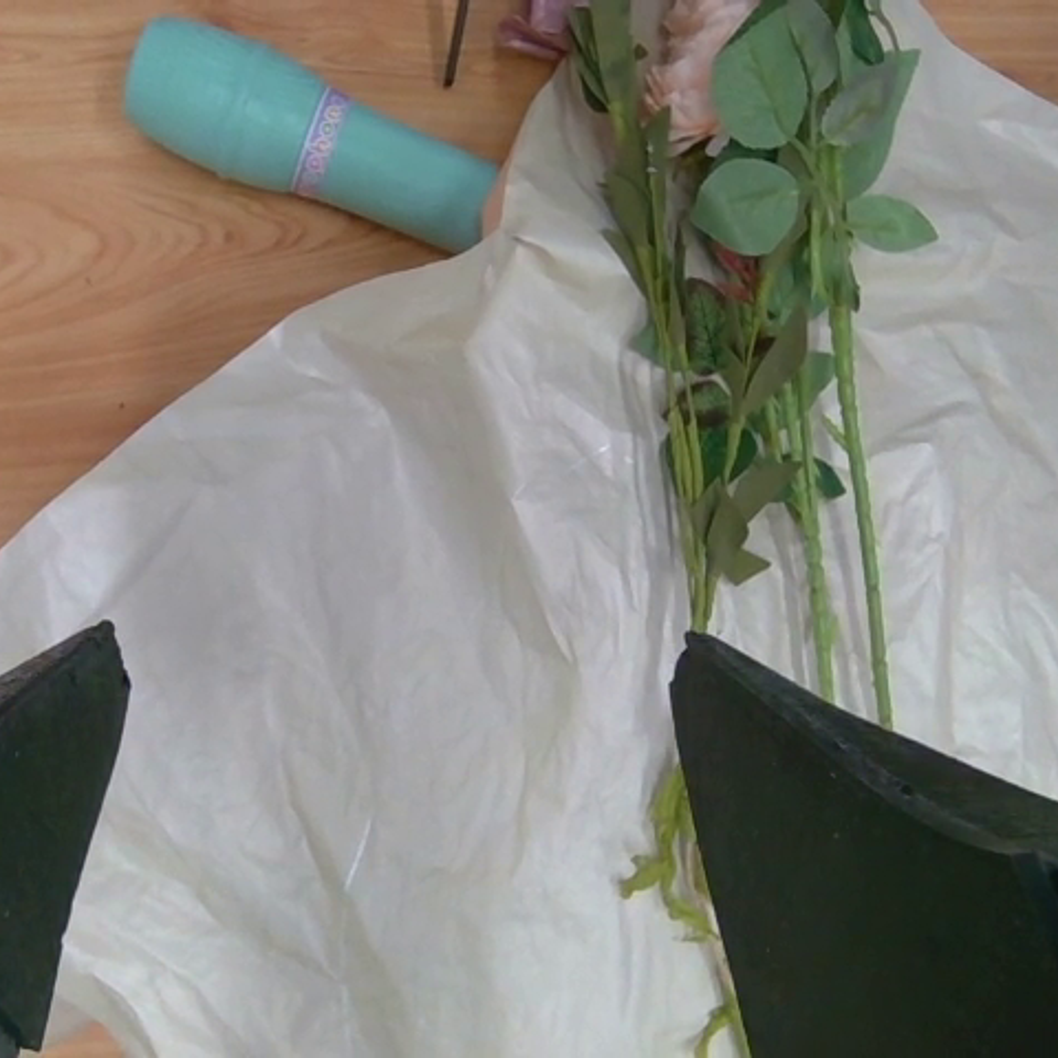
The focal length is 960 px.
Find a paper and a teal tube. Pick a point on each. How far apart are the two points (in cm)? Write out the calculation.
Paper: pixel (366, 552), depth ≈ 29.6 cm
Teal tube: pixel (223, 100), depth ≈ 30.7 cm
Offset in the image plane ≈ 15.3 cm
Depth offset = 30.7 − 29.6 = 1.1 cm
Straight-line distance = √(offset in the image plane² + depth offset²) = √(15.3² + 1.1²) = 15.3 cm
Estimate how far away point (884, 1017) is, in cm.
8.5
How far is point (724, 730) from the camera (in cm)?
12.6
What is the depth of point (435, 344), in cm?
31.1
